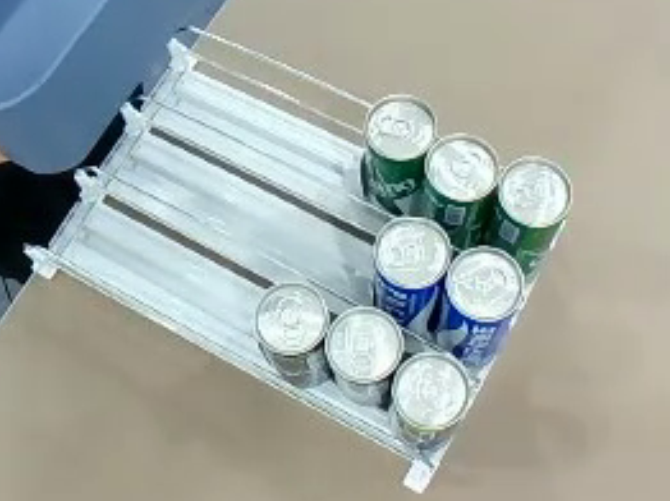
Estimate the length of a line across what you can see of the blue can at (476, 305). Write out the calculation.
Actual span: about 4.9 cm
Edge pixels: (445, 291), (513, 321)
Apparent span = sqrt((513 - 445)^2 + (321 - 291)^2) = 74 px
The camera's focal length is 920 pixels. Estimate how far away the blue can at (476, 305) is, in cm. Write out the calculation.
Depth = focal length * actual span / apparent span = 920 * 4.9 / 74 = 60.9 cm
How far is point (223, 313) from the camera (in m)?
0.752
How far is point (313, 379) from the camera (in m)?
0.687
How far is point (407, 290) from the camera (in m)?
0.597
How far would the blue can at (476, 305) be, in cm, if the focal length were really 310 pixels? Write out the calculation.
Depth = focal length * actual span / apparent span = 310 * 4.9 / 74 = 20.5 cm
